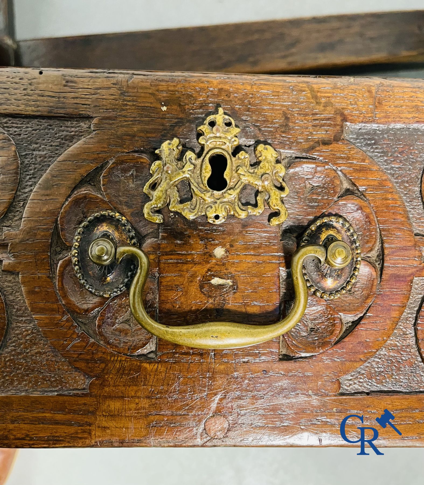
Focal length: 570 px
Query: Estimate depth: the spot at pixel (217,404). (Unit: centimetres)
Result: ~28.3 centimetres
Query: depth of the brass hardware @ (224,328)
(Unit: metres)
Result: ~0.263 metres
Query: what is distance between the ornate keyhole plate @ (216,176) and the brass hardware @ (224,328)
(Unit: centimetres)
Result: ~7.4 centimetres
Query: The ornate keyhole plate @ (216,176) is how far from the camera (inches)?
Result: ~11.1 inches
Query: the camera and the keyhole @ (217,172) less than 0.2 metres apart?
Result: no
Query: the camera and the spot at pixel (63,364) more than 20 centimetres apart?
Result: yes
